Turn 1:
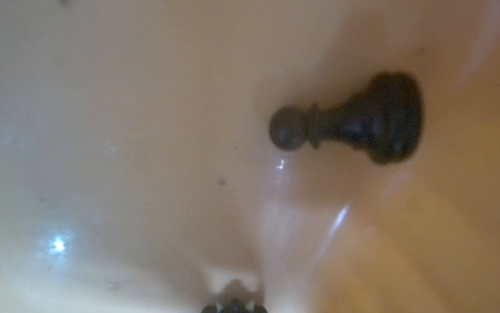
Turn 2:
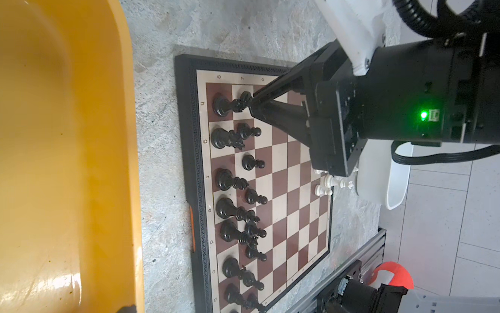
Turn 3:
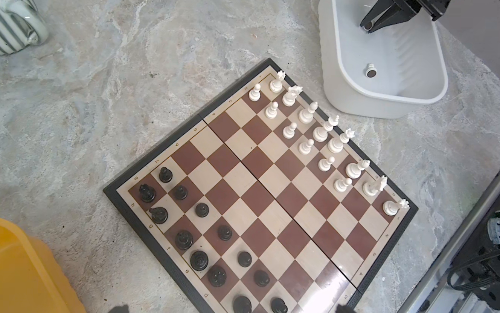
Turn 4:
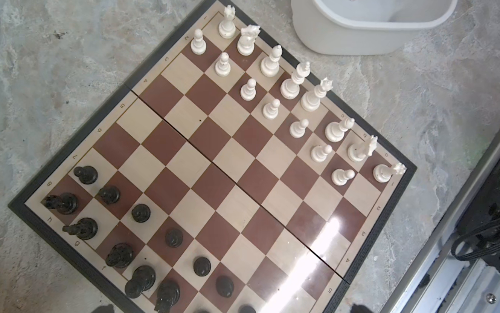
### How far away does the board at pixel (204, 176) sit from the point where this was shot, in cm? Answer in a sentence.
The board at pixel (204, 176) appears at a camera distance of 24.3 centimetres.

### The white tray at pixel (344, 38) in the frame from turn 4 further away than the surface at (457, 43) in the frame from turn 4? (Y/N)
N

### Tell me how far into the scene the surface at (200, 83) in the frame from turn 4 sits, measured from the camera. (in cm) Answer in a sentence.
The distance from the camera to the surface at (200, 83) in the frame from turn 4 is 26.2 centimetres.

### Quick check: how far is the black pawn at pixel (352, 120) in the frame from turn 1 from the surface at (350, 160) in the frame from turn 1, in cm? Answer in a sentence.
The vector from the black pawn at pixel (352, 120) in the frame from turn 1 to the surface at (350, 160) in the frame from turn 1 has a length of 1.1 centimetres.

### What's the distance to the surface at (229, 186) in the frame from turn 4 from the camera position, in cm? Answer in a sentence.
The distance from the camera to the surface at (229, 186) in the frame from turn 4 is 24.6 centimetres.

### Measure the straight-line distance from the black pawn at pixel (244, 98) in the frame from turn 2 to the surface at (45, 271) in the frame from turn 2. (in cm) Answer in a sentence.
Between the black pawn at pixel (244, 98) in the frame from turn 2 and the surface at (45, 271) in the frame from turn 2, the distance is 20.3 centimetres.

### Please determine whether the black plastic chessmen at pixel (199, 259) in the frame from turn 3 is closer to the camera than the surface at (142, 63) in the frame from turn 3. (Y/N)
Y

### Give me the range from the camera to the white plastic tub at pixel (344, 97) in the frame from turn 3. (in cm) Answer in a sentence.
The distance from the camera to the white plastic tub at pixel (344, 97) in the frame from turn 3 is 37.3 centimetres.

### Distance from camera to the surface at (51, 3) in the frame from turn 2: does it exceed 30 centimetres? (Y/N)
N

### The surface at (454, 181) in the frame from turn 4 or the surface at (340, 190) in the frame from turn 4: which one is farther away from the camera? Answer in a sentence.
Between the surface at (454, 181) in the frame from turn 4 and the surface at (340, 190) in the frame from turn 4, the more distant from the lens is the surface at (454, 181) in the frame from turn 4.

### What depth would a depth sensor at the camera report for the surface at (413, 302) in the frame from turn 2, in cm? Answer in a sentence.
Relative to the camera, the surface at (413, 302) in the frame from turn 2 sits at a depth of 42.4 centimetres.

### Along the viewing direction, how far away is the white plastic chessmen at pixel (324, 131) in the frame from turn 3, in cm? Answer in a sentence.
The camera is separated from the white plastic chessmen at pixel (324, 131) in the frame from turn 3 by 35.7 centimetres.

